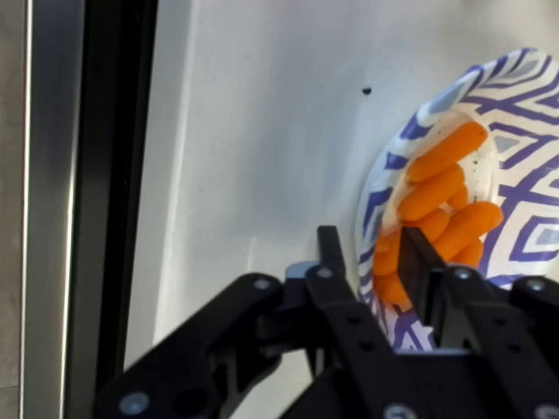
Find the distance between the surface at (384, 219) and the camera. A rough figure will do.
20 centimetres.
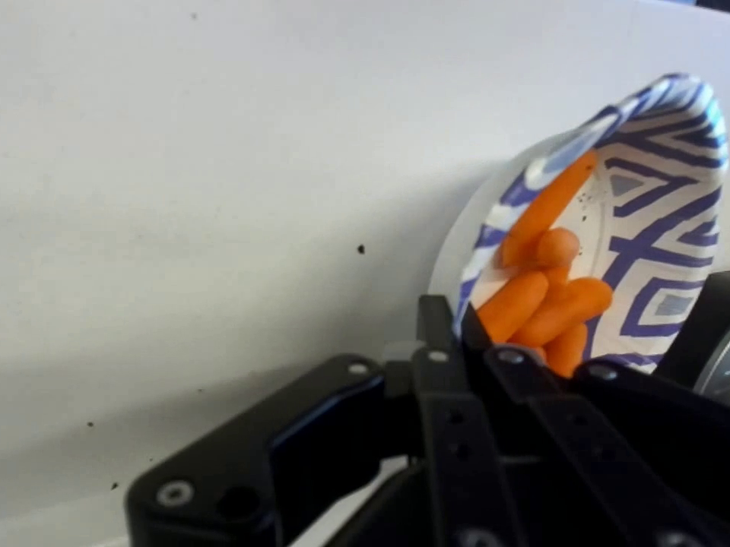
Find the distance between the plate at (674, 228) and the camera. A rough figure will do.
22 centimetres.
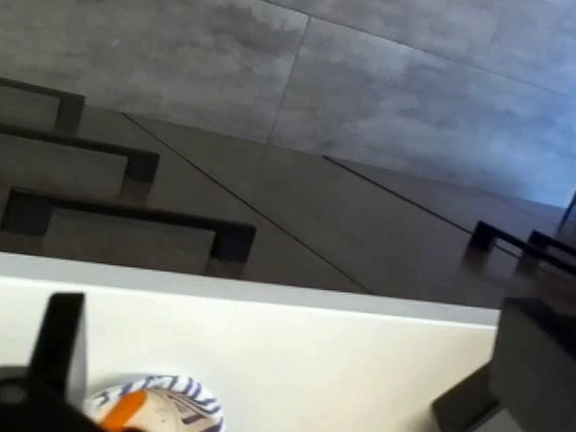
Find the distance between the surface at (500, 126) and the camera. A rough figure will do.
183 centimetres.
